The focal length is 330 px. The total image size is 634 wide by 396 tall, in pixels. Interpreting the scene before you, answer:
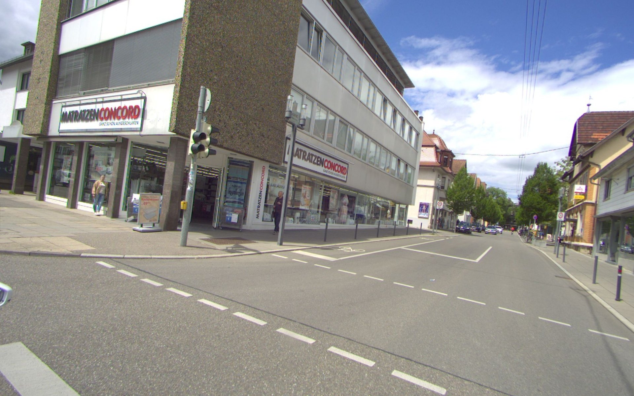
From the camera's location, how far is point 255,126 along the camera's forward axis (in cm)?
1209

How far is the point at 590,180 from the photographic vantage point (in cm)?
2791

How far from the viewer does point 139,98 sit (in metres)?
10.8

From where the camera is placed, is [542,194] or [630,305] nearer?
[630,305]

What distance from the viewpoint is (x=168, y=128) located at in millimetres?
9891

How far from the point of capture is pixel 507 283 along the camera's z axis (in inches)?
364

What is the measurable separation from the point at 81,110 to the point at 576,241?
38928 millimetres

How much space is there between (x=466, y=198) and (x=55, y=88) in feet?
125

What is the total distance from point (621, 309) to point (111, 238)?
12356 mm

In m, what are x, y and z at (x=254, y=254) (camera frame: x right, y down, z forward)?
(-1.72, 1.23, 8.77)

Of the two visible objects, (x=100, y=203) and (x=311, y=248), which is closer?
(x=311, y=248)

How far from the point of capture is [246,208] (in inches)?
534

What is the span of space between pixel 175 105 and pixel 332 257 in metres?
6.27

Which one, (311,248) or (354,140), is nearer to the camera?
(311,248)

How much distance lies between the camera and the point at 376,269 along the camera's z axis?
28.9ft

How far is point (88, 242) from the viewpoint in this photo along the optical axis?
7222mm

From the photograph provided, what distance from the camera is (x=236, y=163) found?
1314cm

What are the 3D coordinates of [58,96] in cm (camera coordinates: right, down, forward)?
(-1144, -470, 1437)

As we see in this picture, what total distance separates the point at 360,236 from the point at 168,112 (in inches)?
433

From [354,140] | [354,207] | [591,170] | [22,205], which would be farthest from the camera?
[591,170]

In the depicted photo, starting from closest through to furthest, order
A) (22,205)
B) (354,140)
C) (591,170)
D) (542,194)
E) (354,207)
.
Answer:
(22,205)
(354,140)
(354,207)
(591,170)
(542,194)

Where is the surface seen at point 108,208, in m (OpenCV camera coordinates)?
(-8.03, 0.07, 12.43)

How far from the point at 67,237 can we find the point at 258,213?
6.89 m
